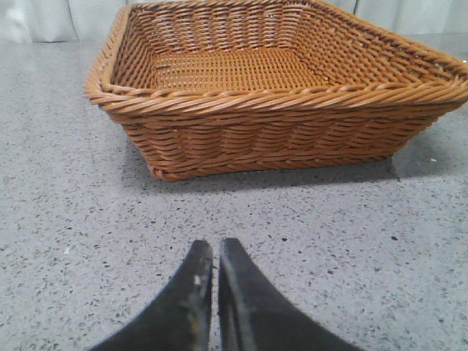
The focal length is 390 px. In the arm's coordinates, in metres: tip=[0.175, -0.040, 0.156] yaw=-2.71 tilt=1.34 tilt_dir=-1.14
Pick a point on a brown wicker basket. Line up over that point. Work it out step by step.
Brown wicker basket: pixel (342, 105)
Going straight down, the gripper lands: below the picture
Offset right in the picture ≈ 0.069 m
Offset up in the picture ≈ 0.117 m
Picture right, in the arm's axes = (cos(yaw), sin(yaw)) = (cos(-2.71), sin(-2.71)) = (-0.908, -0.418)
Picture up, in the arm's axes = (-sin(yaw), cos(yaw)) = (0.418, -0.908)
Move = offset right × picture right + offset up × picture up = 0.069 × (-0.908, -0.418) + 0.117 × (0.418, -0.908) = (-0.014, -0.135) m
Goal = tip + move = (0.175, -0.040) + (-0.014, -0.135) = (0.161, -0.175) m
Length of the move = √((-0.014)² + (-0.135)²) = 0.136 m
Already lined up (within 0.02 m)? 0.136 ≥ 0.02, so no
